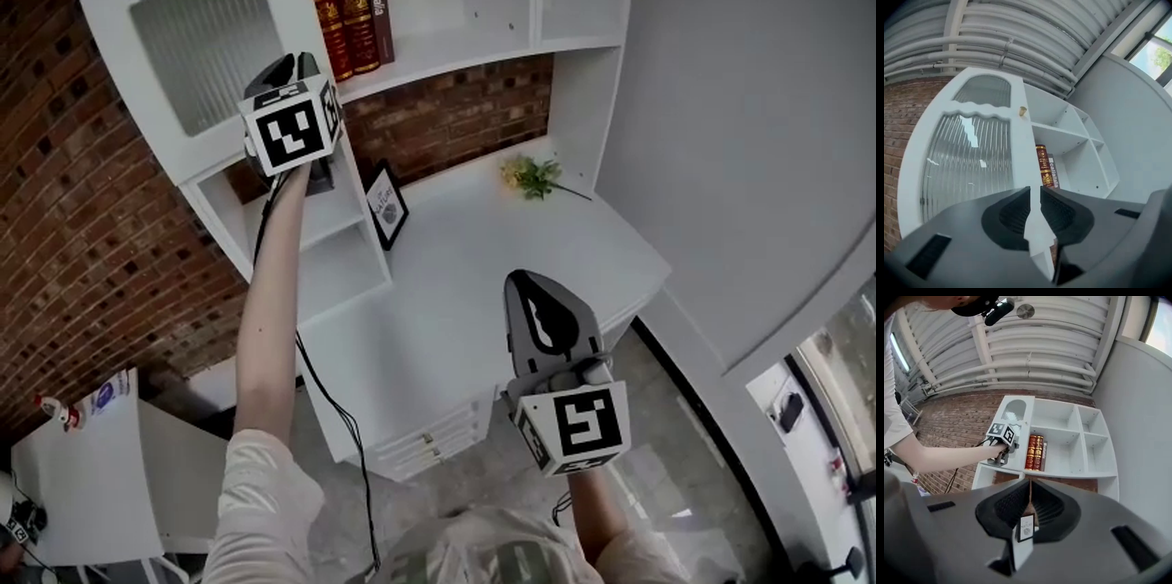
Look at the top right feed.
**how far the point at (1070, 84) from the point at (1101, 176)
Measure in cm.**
approximately 130 centimeters

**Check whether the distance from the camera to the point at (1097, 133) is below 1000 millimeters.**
yes

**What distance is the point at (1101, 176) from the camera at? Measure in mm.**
approximately 331 millimeters

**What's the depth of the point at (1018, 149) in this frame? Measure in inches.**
approximately 7 inches

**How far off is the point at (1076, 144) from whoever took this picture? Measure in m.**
approximately 0.47 meters

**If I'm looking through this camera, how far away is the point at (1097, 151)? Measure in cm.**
approximately 58 centimeters

